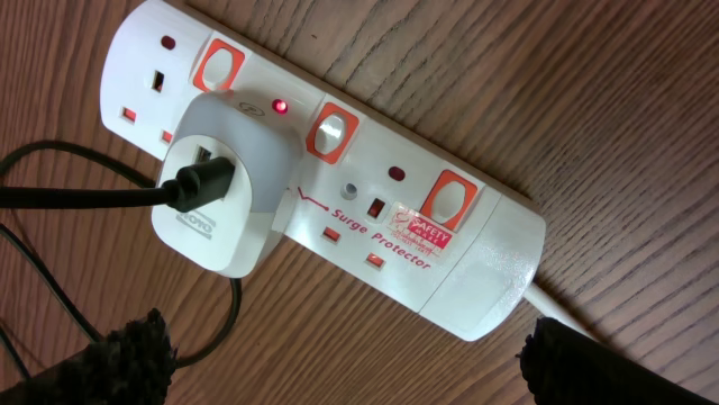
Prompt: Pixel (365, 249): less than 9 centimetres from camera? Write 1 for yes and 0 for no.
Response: 0

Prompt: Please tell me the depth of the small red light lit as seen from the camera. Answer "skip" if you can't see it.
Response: 14.7 centimetres

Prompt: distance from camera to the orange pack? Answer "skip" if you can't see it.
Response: skip

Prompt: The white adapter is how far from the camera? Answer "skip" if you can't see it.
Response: 12.8 centimetres

